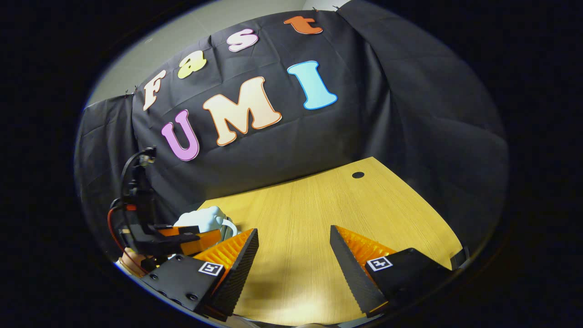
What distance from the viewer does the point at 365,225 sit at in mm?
349

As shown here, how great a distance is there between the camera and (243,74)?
0.584 metres

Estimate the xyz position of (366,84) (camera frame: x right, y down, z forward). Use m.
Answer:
(0.415, -0.524, 0.595)

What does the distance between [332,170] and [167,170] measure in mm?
1093

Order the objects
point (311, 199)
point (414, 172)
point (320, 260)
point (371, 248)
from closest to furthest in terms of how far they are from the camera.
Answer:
point (371, 248)
point (320, 260)
point (311, 199)
point (414, 172)

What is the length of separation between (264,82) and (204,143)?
494 mm

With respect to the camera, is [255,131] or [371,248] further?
[255,131]

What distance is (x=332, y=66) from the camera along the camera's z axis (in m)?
0.560

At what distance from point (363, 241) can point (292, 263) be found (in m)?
0.301

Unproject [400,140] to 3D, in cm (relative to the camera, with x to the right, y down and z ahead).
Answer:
(67.0, -20.3, 70.1)

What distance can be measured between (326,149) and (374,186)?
0.327m

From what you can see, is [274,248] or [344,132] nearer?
[274,248]

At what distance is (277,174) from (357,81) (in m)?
0.731

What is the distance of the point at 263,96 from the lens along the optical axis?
24.95 inches

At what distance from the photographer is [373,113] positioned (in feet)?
2.152

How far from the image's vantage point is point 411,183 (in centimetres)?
71.1

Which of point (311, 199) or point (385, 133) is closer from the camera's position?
point (311, 199)

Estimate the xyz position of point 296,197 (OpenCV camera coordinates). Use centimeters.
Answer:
(2.1, 13.9, 62.3)

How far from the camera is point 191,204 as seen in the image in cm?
87.9

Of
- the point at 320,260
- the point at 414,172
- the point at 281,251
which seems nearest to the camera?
the point at 320,260

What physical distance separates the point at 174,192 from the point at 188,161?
0.367 meters

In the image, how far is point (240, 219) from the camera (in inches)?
23.46

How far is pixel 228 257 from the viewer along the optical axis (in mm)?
89
